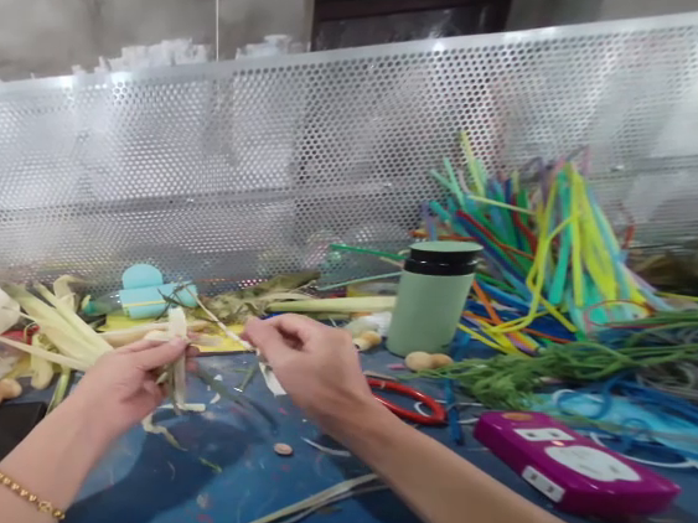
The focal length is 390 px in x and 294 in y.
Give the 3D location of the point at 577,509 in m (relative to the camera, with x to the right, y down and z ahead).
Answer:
(0.147, 0.227, 0.342)

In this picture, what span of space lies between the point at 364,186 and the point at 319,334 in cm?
56.1

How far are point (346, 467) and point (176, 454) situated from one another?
0.468 ft

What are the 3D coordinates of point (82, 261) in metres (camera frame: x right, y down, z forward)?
(-0.535, -0.026, 0.737)

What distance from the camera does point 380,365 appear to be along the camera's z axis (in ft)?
1.788

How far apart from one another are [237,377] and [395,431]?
0.815 feet

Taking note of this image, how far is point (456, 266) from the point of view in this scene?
0.568 m

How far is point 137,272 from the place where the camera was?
0.655 metres

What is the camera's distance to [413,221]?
0.853 m

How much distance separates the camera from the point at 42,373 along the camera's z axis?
0.357 meters

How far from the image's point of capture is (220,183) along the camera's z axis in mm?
774

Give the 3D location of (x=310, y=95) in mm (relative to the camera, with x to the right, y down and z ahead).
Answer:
(-72, -369, 786)

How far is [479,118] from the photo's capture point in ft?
2.757

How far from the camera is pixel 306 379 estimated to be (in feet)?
0.905

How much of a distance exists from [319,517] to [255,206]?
0.704 metres

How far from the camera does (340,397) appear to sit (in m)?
0.271

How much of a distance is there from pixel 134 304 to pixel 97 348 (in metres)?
0.222
